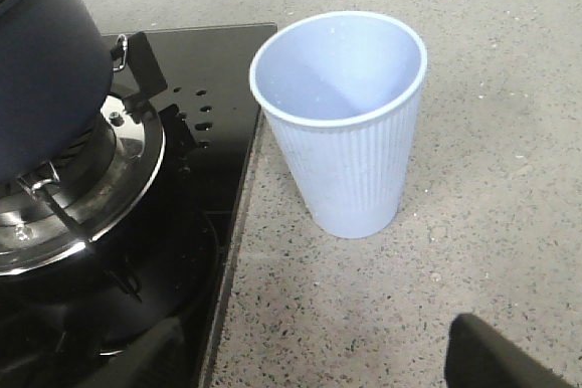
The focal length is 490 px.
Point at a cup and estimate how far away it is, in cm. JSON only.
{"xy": [337, 79], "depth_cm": 27.6}
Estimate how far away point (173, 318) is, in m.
0.275
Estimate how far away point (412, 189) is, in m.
0.316
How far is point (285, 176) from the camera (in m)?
0.337
